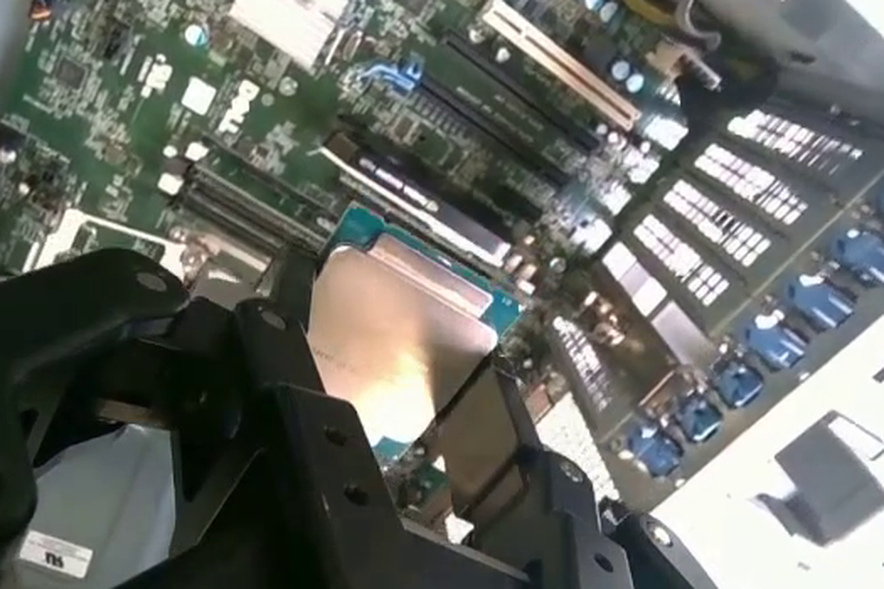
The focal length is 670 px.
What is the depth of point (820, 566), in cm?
52.2
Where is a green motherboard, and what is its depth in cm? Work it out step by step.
Position in the image: (162, 120)
Opposite edges: (4, 116), (598, 116)
Apparent size = 598 - 4 = 594 px
Physical size: about 28.0 cm
Distance = focal length * physical size / apparent size = 670 * 28.0 / 594 = 31.6 cm
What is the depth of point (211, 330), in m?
0.110
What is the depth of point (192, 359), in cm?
10.3
